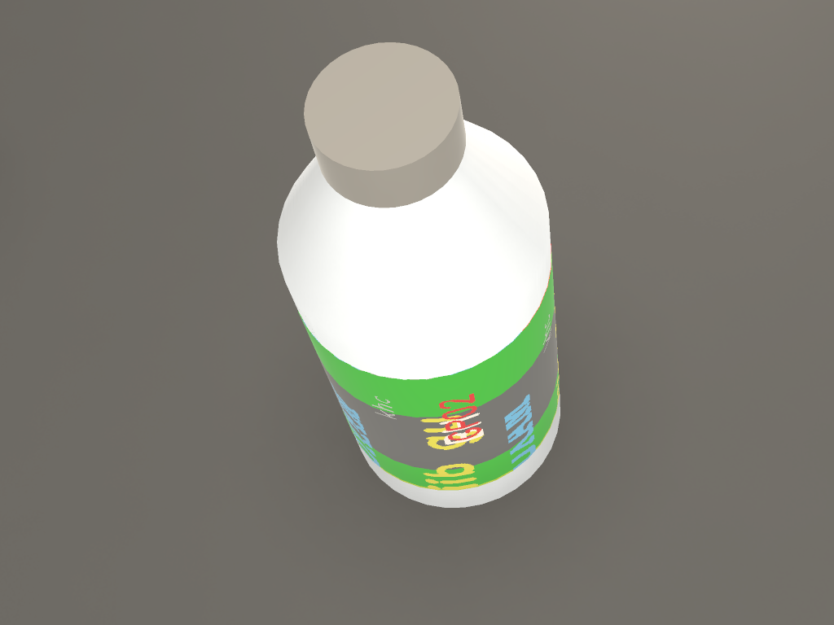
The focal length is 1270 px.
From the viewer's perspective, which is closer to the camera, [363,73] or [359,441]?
[363,73]

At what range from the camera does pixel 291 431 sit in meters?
0.375

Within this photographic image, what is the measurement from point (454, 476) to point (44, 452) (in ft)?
0.429

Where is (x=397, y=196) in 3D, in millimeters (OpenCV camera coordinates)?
(-4, -22, 242)

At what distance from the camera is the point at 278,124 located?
0.427 m

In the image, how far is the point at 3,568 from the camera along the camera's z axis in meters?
0.366

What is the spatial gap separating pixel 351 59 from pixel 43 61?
0.796 ft

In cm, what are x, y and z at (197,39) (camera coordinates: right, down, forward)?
(-7.8, -9.7, 44.9)

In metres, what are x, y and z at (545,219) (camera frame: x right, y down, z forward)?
(0.028, -0.020, 0.276)

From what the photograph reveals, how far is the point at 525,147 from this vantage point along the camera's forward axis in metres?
0.411

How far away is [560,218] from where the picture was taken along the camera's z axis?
397 millimetres

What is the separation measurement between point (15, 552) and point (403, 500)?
0.375 ft

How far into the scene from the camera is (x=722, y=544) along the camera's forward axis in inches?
13.53

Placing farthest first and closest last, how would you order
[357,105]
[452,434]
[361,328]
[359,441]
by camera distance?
[359,441] > [452,434] > [361,328] > [357,105]

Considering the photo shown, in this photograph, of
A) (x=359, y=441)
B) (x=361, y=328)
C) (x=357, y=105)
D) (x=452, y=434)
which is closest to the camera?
(x=357, y=105)

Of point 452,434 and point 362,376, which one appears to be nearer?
point 362,376

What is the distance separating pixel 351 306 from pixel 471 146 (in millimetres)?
41

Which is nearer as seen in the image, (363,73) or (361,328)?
(363,73)

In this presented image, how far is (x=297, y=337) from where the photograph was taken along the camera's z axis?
389 millimetres

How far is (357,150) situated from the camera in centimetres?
23.7

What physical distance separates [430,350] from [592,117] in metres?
0.171

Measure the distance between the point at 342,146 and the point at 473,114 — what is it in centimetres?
18.8

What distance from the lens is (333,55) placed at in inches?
17.24
